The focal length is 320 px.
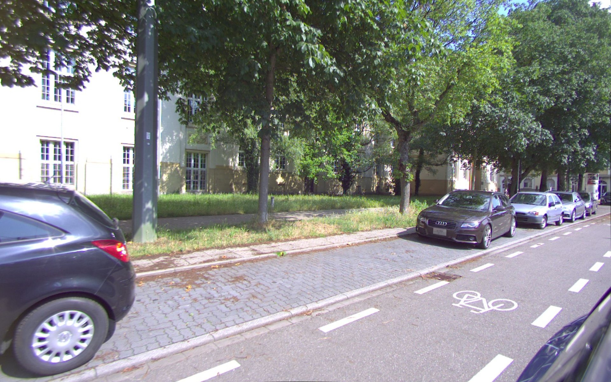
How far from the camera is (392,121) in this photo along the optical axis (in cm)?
1360

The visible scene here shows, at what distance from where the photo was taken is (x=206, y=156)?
2576cm

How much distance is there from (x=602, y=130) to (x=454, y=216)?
58.9 feet

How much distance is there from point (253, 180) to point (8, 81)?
19.4 m

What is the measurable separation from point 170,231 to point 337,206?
9596 millimetres

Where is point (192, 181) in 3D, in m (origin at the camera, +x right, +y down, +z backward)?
(-9.82, -0.48, -28.43)

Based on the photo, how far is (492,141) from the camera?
1829 centimetres

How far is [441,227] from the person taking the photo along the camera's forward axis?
26.9ft

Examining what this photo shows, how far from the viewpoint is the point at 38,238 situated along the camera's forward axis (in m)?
2.46

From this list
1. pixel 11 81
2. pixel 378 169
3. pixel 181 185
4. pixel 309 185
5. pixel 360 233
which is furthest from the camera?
pixel 378 169

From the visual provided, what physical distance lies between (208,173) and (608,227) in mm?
23963

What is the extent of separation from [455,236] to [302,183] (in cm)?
2602

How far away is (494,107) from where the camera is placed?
15.3 metres

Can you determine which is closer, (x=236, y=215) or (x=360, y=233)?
(x=360, y=233)

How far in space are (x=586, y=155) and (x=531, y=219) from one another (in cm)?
1050

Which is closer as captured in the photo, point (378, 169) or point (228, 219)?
point (228, 219)

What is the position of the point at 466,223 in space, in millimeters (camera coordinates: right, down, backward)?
(4126, 876, -7913)

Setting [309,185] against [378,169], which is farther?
[378,169]

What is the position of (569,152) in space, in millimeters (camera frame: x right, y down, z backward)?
(15717, -1937, -18528)

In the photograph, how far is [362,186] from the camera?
40.0 meters

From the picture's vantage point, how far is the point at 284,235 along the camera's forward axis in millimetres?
7990

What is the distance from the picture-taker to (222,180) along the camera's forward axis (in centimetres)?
2608

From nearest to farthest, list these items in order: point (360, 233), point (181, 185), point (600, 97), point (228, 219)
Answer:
1. point (360, 233)
2. point (228, 219)
3. point (600, 97)
4. point (181, 185)
